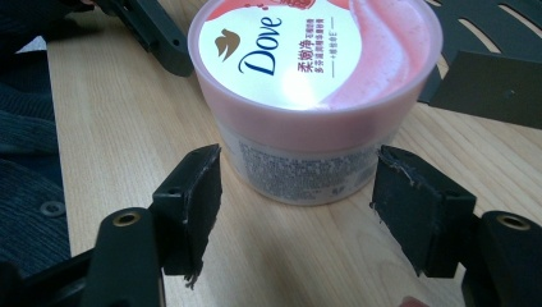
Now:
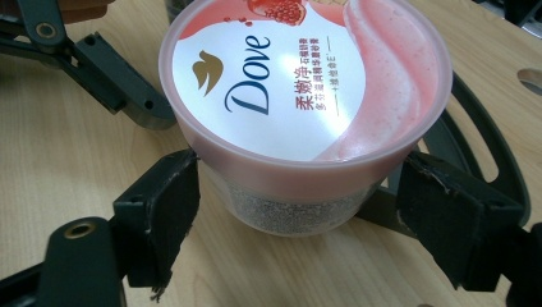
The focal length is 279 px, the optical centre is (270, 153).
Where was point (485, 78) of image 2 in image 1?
out of view
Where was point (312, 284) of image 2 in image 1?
hidden
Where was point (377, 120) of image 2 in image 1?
moved
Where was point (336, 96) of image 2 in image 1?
moved
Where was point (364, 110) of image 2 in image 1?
moved
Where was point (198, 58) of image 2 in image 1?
moved
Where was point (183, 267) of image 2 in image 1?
hidden
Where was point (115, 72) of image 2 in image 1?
moved
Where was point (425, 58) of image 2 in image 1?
moved
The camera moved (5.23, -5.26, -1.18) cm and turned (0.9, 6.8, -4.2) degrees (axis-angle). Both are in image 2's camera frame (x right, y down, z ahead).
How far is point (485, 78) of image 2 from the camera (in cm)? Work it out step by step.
Same point in image 1: out of view, so can't triangulate
Estimated depth ≈ 29.3 cm
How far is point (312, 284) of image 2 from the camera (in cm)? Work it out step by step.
Same point in image 1: hidden, so can't triangulate
Estimated depth ≈ 16.4 cm
